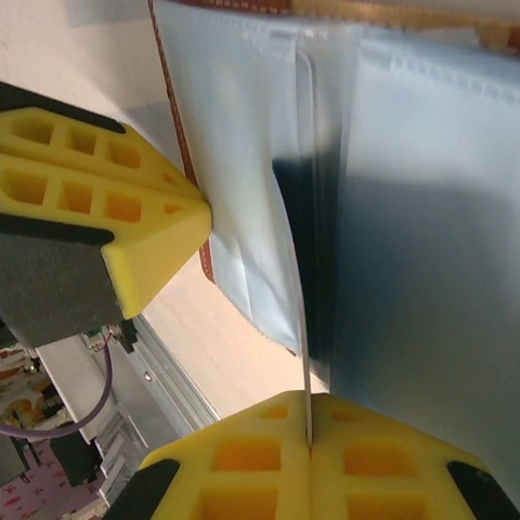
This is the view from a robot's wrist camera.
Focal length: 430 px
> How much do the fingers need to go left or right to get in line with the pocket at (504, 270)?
3.3 centimeters right
